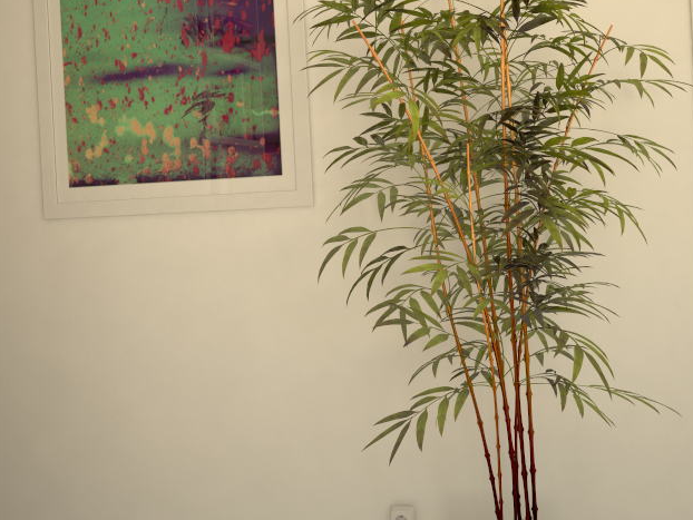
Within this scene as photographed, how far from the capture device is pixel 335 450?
2.70 metres

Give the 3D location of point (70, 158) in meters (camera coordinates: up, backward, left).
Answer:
(0.29, -2.84, 0.80)

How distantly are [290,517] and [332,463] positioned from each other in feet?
0.65

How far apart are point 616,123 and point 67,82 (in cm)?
154

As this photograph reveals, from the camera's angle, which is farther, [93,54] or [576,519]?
[93,54]

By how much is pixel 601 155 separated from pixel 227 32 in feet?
3.46

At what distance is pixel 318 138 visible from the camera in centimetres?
266

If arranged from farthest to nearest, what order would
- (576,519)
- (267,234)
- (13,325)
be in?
1. (13,325)
2. (267,234)
3. (576,519)

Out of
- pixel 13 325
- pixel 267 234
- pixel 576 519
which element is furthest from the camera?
pixel 13 325

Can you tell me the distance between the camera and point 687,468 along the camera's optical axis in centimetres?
246

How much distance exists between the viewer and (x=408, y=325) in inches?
103

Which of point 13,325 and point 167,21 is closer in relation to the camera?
point 167,21

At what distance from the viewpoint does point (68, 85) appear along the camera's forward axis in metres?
2.83

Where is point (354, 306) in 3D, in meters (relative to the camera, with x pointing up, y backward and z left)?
(-0.12, -2.66, -0.02)

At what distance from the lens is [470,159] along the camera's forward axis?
220 centimetres

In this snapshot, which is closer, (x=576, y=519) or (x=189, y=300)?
(x=576, y=519)

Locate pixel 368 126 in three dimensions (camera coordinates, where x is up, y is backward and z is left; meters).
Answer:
(0.36, -2.62, -0.06)

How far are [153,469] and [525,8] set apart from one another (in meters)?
1.64

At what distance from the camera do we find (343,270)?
2.16 metres

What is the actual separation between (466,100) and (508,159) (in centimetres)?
28

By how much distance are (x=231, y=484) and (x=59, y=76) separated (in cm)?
126

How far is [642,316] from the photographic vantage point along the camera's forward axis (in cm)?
247

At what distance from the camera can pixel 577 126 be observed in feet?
8.12
